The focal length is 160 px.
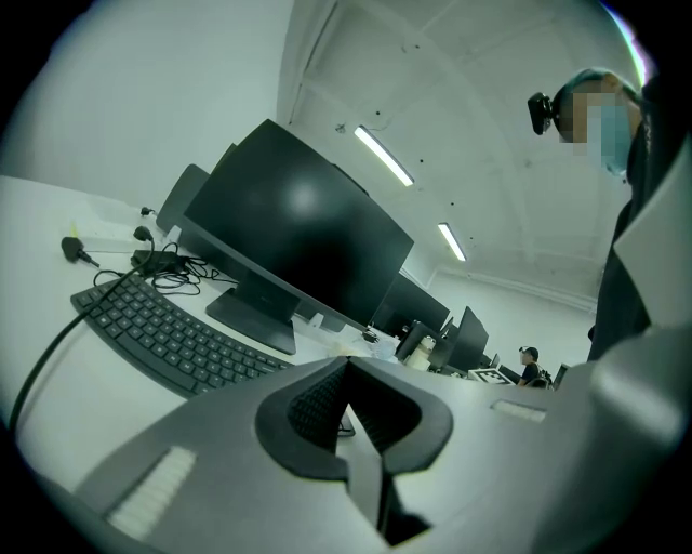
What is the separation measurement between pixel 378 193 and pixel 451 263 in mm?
2932

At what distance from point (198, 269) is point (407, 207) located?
3.957 meters

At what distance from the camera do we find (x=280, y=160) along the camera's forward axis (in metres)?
0.310

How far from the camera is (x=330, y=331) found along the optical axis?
649 mm

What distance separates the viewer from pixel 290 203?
332 mm

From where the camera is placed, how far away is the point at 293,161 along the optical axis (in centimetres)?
32.1

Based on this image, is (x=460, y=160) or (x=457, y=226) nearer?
(x=460, y=160)

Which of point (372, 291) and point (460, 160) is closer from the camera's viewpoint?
point (372, 291)

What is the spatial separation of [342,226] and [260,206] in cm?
19.2

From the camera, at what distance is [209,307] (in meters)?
0.264

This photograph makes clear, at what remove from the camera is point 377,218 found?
42.0 centimetres

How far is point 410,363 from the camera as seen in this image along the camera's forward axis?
76.8cm

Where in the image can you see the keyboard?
(162,331)

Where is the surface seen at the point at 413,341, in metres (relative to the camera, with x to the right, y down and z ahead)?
(0.372, 0.358, 0.825)

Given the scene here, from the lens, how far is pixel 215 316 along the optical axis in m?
0.260

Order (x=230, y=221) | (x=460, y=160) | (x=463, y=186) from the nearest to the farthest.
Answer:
(x=230, y=221) < (x=460, y=160) < (x=463, y=186)

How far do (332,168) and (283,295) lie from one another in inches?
13.84

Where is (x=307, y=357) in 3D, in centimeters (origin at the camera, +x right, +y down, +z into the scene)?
(-9.2, 19.6, 36.3)
